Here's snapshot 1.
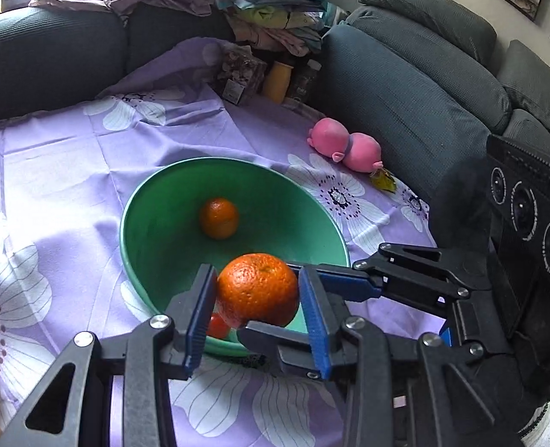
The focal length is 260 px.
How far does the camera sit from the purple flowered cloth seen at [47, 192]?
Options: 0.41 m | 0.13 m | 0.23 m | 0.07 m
0.23 m
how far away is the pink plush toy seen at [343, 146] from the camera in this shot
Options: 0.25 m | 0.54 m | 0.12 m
0.54 m
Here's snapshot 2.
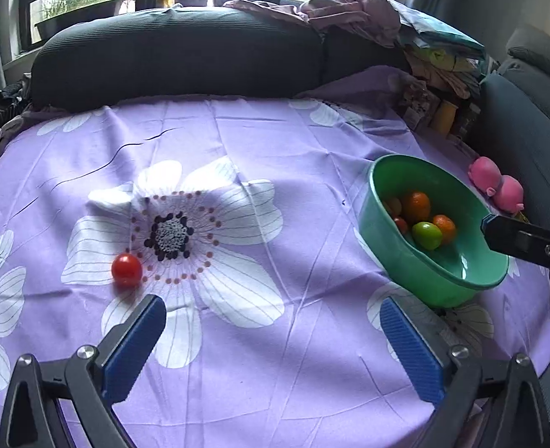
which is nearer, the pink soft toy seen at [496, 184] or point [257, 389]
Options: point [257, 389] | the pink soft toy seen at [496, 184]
point [257, 389]
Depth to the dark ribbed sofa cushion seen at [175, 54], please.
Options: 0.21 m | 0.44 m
0.44 m
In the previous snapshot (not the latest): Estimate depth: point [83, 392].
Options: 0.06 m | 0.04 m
0.04 m
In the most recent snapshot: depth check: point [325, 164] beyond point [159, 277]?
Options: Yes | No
Yes
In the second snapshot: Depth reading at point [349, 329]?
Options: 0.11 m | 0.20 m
0.20 m
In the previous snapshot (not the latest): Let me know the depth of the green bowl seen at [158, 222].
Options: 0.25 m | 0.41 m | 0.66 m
0.25 m
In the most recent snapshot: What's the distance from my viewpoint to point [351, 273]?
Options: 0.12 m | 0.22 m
0.22 m
